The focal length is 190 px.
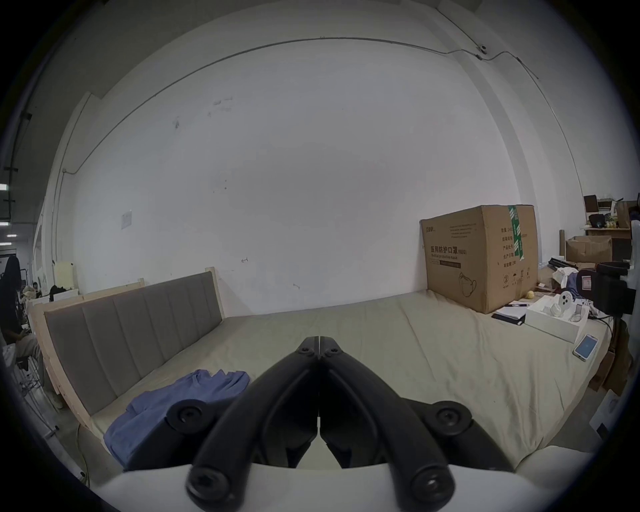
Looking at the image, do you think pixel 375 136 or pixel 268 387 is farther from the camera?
pixel 375 136

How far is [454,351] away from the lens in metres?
0.466

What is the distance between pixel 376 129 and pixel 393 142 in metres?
0.162

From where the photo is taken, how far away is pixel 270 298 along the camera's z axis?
124.9 cm

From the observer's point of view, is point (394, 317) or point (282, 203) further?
point (282, 203)

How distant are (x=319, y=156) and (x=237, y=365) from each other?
1300 mm

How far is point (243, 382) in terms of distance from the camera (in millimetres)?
479

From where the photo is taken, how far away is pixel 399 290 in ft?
4.062

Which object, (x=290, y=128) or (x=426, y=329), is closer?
(x=426, y=329)

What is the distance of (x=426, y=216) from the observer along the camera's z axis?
120.8 centimetres

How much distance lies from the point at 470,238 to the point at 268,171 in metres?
1.292

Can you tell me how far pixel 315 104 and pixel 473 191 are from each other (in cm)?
146.8

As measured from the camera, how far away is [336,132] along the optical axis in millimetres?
1184

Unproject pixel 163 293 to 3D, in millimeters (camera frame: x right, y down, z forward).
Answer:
(-748, 173, 688)

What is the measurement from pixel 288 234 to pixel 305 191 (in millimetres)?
315

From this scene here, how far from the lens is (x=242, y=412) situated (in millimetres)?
45

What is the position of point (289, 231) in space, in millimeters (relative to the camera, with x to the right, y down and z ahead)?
(-203, -165, 1227)

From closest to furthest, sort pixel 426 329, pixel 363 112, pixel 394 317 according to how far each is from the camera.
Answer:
pixel 426 329 → pixel 394 317 → pixel 363 112

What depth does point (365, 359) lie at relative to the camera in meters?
0.568

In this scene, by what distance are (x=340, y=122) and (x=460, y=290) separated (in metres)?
1.372

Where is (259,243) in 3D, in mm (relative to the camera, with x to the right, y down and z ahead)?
(-408, -92, 1231)

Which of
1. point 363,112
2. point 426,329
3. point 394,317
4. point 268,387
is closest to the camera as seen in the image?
point 268,387

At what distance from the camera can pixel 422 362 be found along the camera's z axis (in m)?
0.470
